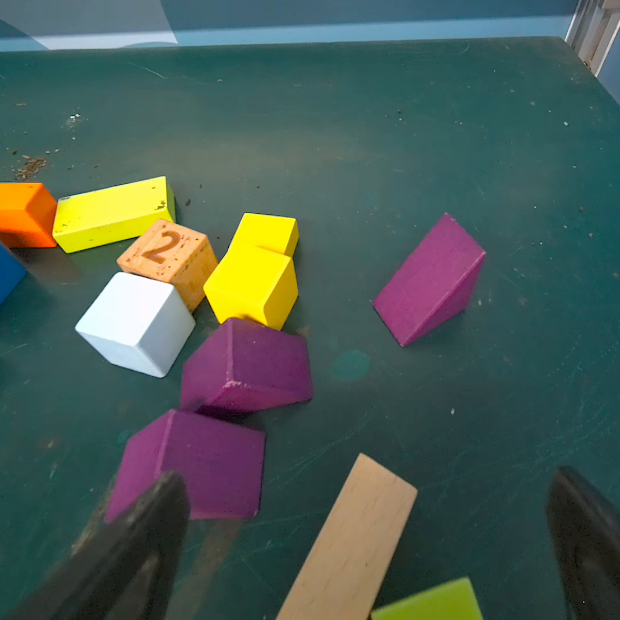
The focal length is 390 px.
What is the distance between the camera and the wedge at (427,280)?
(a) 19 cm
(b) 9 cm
(a) 19 cm
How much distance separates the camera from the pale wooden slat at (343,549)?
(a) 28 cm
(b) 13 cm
(b) 13 cm
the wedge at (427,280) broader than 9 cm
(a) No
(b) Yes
(a) No
